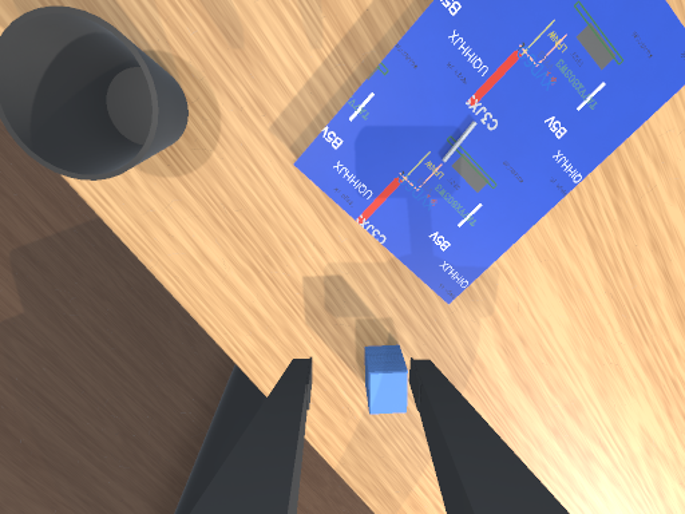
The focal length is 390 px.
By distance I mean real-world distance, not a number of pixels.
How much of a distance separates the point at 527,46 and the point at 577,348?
25.4 centimetres

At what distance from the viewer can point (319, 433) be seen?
0.365 metres

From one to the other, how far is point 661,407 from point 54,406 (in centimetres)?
61.9

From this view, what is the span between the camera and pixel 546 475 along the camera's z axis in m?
0.390

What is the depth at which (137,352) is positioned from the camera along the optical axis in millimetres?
562

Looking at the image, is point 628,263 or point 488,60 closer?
point 488,60

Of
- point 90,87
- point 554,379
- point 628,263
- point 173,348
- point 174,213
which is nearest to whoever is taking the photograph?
point 90,87

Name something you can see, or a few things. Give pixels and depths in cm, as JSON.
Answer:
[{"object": "block", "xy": [385, 379], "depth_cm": 30.1}, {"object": "book", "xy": [522, 107], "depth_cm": 26.7}, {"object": "cup", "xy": [84, 95], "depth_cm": 24.7}]

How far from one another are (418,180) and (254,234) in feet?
0.432

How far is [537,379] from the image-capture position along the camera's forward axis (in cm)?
35.3

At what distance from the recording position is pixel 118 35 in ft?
0.615

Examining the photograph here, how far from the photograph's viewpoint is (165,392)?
0.564 meters

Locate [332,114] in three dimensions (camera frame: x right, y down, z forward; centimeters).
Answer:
(-0.7, -10.2, 27.7)

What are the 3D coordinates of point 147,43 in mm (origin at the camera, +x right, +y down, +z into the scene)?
(-131, -144, 260)

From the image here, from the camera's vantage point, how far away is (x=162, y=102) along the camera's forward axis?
0.206 m

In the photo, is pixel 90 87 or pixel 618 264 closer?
pixel 90 87

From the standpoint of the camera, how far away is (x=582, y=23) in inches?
9.92

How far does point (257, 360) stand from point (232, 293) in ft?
0.217
